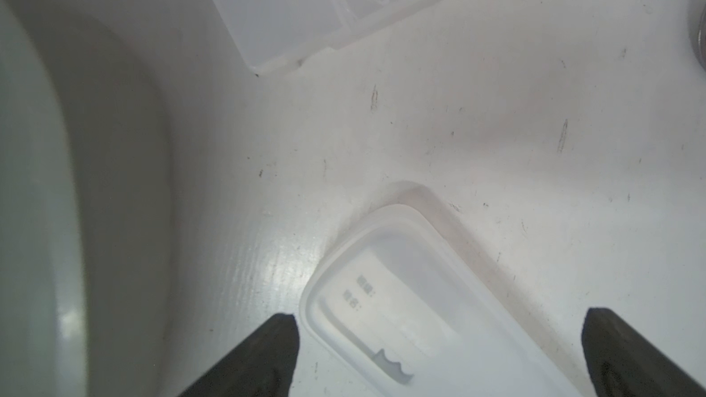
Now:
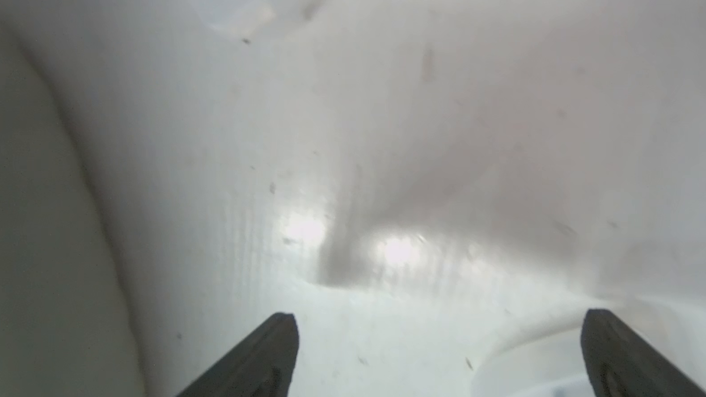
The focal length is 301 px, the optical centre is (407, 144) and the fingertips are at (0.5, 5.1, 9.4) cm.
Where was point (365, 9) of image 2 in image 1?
[336, 63]
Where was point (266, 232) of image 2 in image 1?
[251, 208]
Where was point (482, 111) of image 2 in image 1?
[405, 129]
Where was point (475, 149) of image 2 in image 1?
[400, 152]
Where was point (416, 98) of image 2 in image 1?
[365, 118]
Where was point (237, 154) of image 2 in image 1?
[238, 148]
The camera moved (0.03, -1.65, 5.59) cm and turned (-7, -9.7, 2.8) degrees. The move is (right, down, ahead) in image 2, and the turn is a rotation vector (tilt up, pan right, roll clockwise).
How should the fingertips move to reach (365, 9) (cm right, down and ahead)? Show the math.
Match in image 1: (336, 63)
Lens distortion: small
With the camera's turn undone = (336, 63) rotated by (7, 9.7, -2.8) degrees = (382, 27)
Shift in y = 27 − 9 = 18 px
Pixels from centre = 27 − 144 = -117 px
Depth = (focal length × move down − pixels from centre × move ahead) ÷ shift = (301 × (-1.65) − (-117) × 5.59) ÷ 18 = (-496.65 − (-654.03)) ÷ 18 = 157.38 ÷ 18 = 8.7 cm
Right of the camera ≈ -1.2 cm
Down from the camera ≈ -3.7 cm
From the fingertips = (right, down, depth) − fingertips = (-1.2, -3.7, 8.7) − (0.5, 5.1, 9.4) = (-1.7, -8.8, -0.7) cm
Between the fingers? no
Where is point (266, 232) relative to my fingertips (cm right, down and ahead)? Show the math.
Match in image 1: (251, 208)
Lens distortion: small
With the camera's turn undone = (251, 208) rotated by (7, 9.7, -2.8) degrees = (315, 173)
Shift in y = 173 − 232 = -59 px
Pixels from centre = 173 − 144 = 29 px
Depth = (focal length × move down − pixels from centre × move ahead) ÷ shift = (301 × (-1.65) − 29 × 5.59) ÷ (-59) = (-496.65 − 162.11) ÷ (-59) = -658.76 ÷ (-59) = 11.2 cm
Right of the camera ≈ -5.3 cm
Down from the camera ≈ 3.1 cm
From the fingertips = (right, down, depth) − fingertips = (-5.3, 3.1, 11.2) − (0.5, 5.1, 9.4) = (-5.8, -2.0, 1.8) cm
Between the fingers? no
